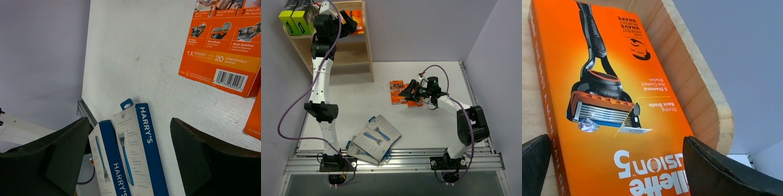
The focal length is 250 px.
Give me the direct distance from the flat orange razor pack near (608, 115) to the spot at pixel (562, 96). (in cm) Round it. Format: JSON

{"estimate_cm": 3}

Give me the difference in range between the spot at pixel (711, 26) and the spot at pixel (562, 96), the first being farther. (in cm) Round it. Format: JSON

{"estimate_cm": 22}

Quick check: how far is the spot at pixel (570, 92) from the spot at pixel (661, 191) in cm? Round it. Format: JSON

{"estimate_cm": 8}

